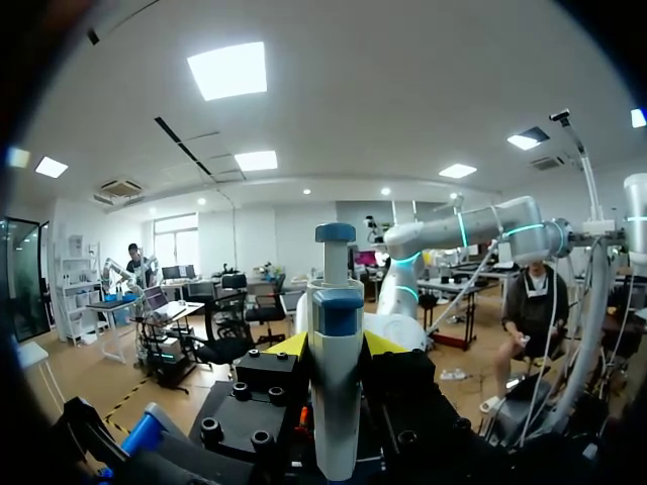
distance camera point (333, 200)

About 5.42 m.

How far off is point (253, 144) from whoever took this picture?

That's 2.38 m.

Need the closer of point (399, 124) and point (458, 266) to the camera.

Point (399, 124) is the nearer one.

